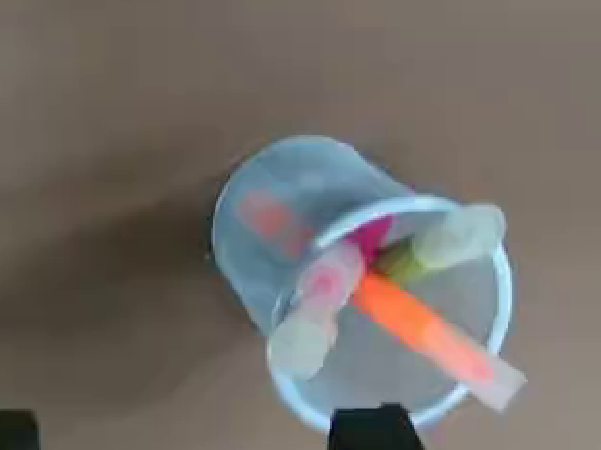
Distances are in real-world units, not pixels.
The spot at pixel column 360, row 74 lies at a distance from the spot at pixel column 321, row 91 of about 0.019 m.
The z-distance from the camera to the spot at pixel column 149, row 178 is 0.308 m.
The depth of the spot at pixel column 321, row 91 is 0.322 m.
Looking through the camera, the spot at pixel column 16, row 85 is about 0.276 m away.
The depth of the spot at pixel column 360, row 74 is 0.325 m.
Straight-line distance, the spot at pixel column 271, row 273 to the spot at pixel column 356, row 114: 0.102 m.
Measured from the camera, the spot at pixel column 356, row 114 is 0.331 m away.
